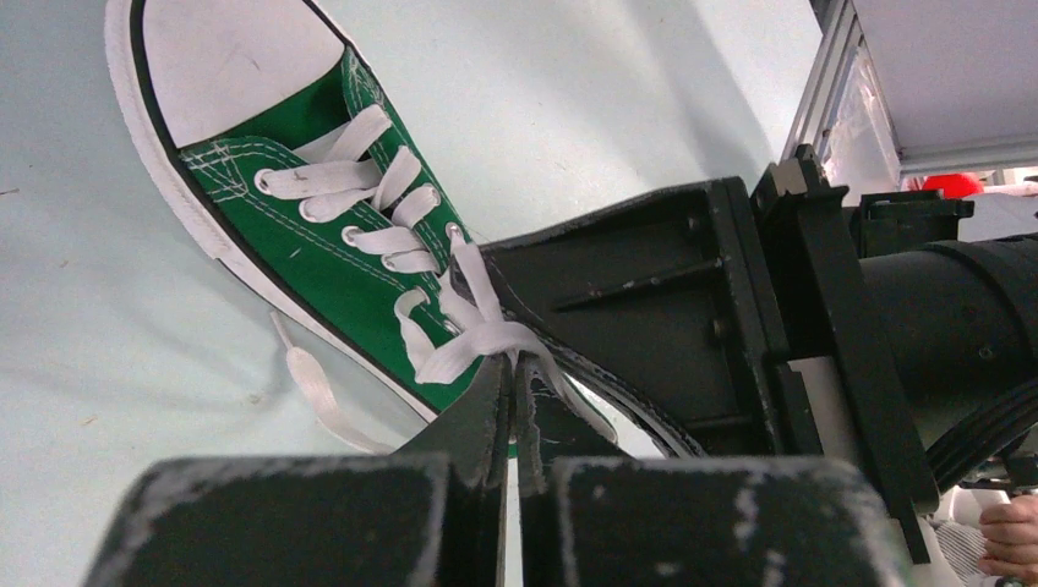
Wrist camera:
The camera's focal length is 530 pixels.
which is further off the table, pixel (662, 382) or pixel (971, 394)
Pixel (971, 394)
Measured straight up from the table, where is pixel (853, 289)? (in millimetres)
195 millimetres
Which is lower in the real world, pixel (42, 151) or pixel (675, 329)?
Pixel (42, 151)
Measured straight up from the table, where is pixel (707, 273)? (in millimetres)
166 millimetres
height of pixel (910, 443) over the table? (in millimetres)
208 millimetres
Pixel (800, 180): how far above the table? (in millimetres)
185 millimetres
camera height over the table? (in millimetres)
238 millimetres
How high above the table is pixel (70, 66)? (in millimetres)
0 millimetres
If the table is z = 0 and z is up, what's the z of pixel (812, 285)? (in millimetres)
188 millimetres
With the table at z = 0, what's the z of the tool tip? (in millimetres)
123 millimetres
